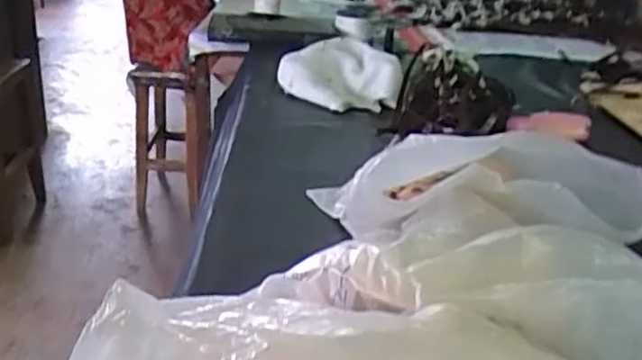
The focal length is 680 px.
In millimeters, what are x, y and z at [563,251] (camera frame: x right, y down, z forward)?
(177, 52, 493)

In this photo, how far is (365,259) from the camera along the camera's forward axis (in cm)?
50.1

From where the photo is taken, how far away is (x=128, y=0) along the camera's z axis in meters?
1.97

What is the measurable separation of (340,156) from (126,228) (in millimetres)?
1300

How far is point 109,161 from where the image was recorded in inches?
105.91

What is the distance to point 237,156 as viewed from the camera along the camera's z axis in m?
0.92

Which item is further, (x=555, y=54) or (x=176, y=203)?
(x=176, y=203)

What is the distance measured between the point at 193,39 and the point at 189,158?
3.419 ft

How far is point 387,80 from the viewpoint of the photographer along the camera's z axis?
1213mm

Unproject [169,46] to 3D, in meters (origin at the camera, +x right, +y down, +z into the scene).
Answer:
(-0.446, -0.396, 1.997)

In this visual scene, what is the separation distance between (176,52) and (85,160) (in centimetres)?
94.7

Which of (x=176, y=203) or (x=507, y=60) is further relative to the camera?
(x=176, y=203)

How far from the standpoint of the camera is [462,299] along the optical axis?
0.44 meters

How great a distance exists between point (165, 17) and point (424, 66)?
1.07 m

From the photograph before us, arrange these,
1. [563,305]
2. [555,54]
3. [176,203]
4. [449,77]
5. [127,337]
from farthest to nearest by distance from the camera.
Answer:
1. [176,203]
2. [555,54]
3. [449,77]
4. [563,305]
5. [127,337]

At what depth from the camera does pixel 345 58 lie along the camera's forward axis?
1.19m

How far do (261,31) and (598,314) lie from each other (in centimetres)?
105.6

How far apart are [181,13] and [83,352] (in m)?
1.85

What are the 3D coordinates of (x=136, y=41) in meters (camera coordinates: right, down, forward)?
(-0.549, -0.412, 2.012)

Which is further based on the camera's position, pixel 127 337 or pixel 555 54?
pixel 555 54

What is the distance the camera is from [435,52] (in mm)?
1139

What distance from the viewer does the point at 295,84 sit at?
1.16 m

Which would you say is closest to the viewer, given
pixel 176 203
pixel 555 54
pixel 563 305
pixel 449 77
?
pixel 563 305
